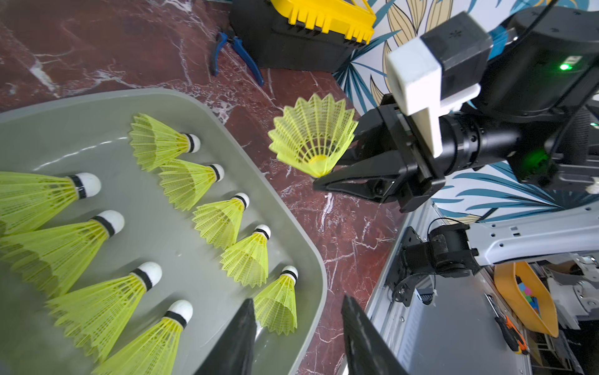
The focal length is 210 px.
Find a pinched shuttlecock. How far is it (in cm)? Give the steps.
Pixel: (310, 136)
Endpoints: (283, 116), (348, 147)
Size in pixels = √((348 − 283)² + (147 − 116)²) = 72 px
True size ≈ 6.0 cm
Distance from the camera = focal length × true size ÷ size in pixels = 210 × 6.0 ÷ 72 = 17.5 cm
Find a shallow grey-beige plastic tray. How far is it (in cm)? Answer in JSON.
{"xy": [63, 137], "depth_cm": 22.5}
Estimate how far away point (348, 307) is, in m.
0.086
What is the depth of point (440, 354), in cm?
45.0
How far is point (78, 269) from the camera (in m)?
0.189
